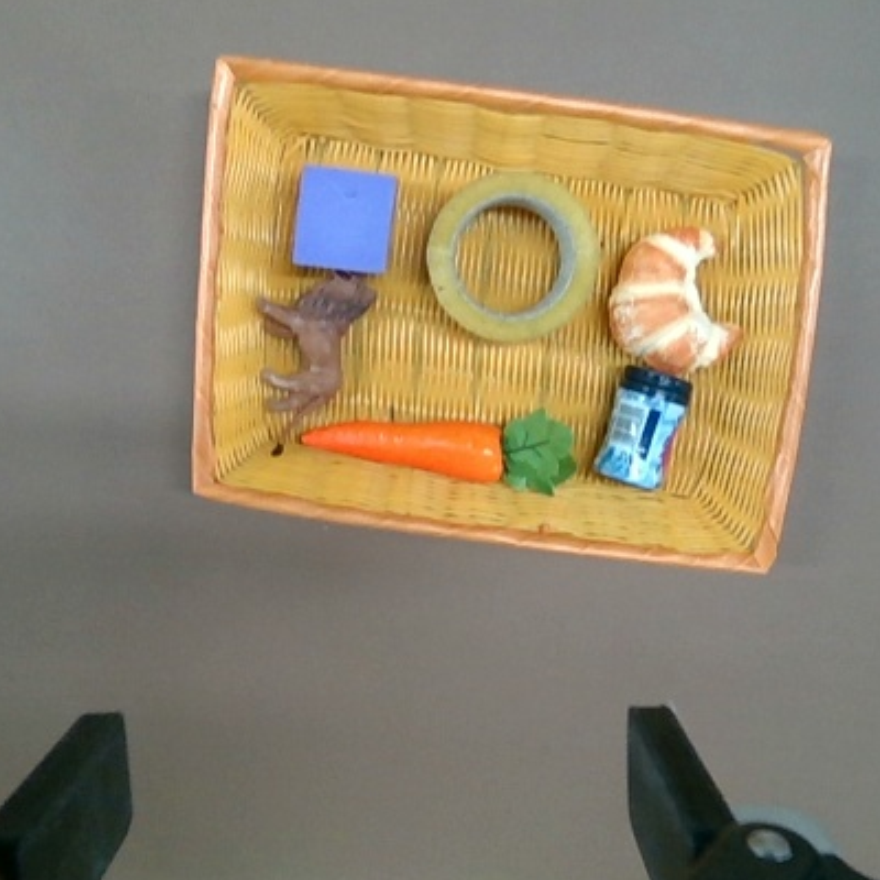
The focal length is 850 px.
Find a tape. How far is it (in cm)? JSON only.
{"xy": [535, 194], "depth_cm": 56.1}
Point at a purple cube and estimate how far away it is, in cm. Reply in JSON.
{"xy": [346, 210], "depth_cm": 53.0}
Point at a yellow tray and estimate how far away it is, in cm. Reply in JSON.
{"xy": [647, 168], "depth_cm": 56.3}
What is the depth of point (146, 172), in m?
0.589
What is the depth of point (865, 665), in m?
0.623
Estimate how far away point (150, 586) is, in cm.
61.5
